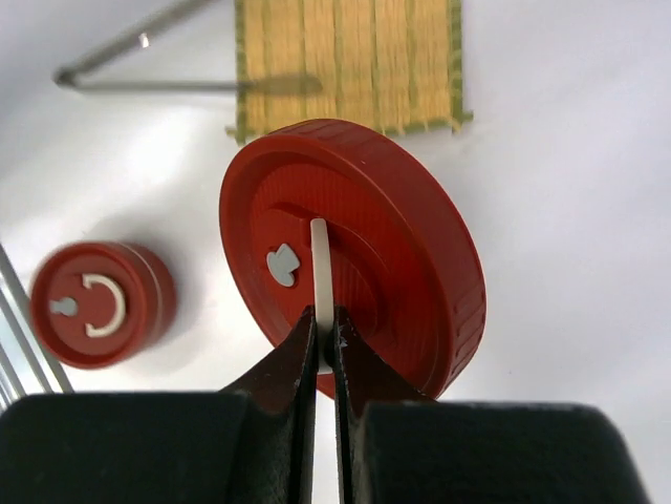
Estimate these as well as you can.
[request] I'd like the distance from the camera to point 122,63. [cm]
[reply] 41.9 centimeters
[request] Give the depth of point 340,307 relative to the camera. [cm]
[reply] 13.8 centimeters
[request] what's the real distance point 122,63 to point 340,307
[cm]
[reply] 41.7 centimeters
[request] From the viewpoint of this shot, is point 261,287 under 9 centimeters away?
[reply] no
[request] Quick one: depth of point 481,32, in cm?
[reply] 37.7 centimeters
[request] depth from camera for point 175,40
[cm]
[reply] 41.2 centimeters
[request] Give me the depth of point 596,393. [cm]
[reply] 37.6 centimeters
